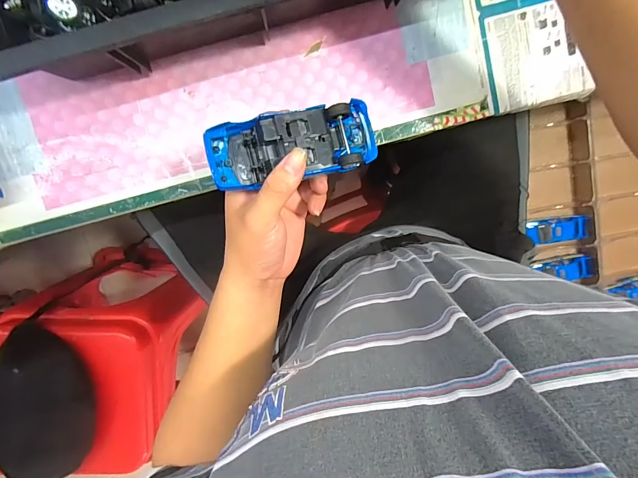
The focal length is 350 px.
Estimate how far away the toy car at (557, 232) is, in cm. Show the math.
Edge pixels: (525, 234), (590, 226)
Real span ~ 12.9 cm
Span in pixels = sqrt((590 - 525)**2 + (234 - 226)**2) = 65 px
Depth = focal length * real span / span in pixels = 350 * 12.9 / 65 = 69.5 cm
